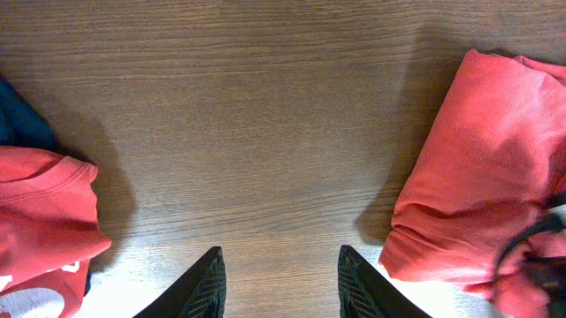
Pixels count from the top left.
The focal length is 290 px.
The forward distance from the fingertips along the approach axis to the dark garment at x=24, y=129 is 7 inches.
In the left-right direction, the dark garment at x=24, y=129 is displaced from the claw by 9 inches left.
